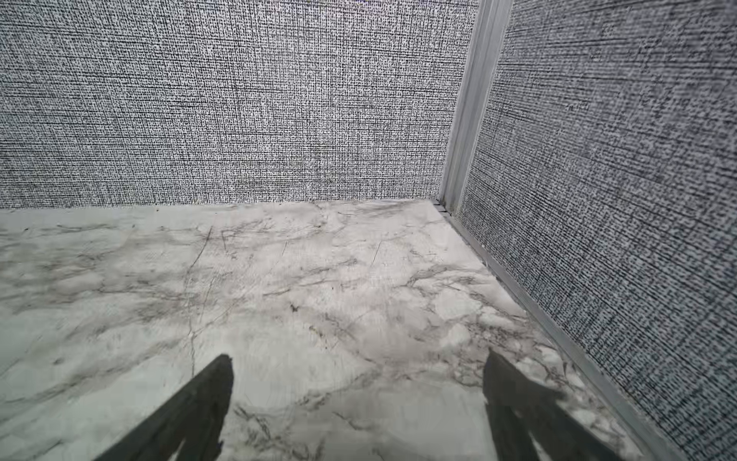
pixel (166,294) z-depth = 28.7 cm
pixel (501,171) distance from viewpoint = 42.9 cm
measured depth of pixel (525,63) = 37.7 cm
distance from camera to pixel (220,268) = 32.4 cm
